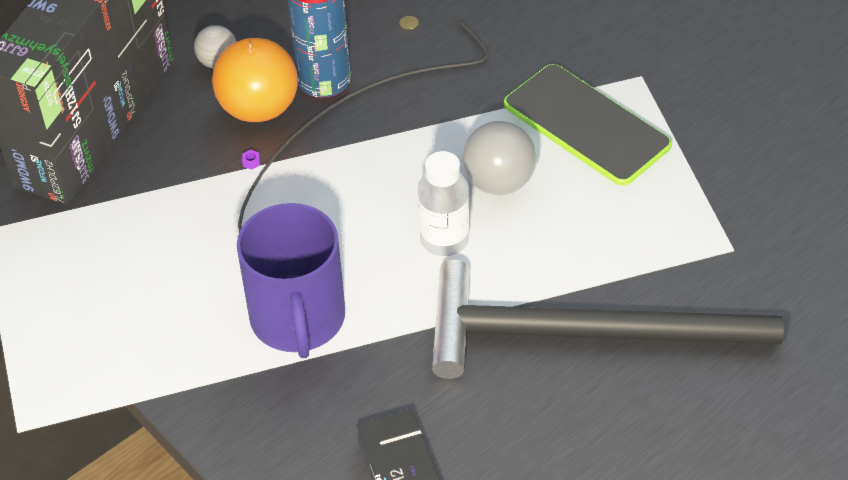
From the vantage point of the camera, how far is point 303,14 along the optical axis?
1.62 meters

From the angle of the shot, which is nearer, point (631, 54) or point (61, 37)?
point (61, 37)

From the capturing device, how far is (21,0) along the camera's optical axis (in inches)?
73.20

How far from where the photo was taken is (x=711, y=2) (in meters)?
1.78

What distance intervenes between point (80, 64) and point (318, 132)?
242mm

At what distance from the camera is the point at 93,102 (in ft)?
5.29

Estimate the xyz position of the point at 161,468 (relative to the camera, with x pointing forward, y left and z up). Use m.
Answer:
(2.459, 0.373, -0.324)

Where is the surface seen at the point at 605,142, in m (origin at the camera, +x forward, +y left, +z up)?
(1.646, -0.173, 0.093)

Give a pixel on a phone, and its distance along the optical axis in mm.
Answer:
(588,124), 1662 mm

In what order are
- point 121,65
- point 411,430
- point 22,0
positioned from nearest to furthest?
point 411,430 → point 121,65 → point 22,0

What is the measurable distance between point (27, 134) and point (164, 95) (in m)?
0.19

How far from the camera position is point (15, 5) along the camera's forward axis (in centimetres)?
185.8

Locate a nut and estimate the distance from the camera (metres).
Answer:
(251, 156), 1.654 metres

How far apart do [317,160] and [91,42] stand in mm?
239

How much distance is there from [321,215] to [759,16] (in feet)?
1.82

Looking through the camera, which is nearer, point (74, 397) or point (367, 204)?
point (74, 397)

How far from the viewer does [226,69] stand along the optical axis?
64.59 inches

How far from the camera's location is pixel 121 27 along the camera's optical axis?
162.2 centimetres

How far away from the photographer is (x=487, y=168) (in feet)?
5.16
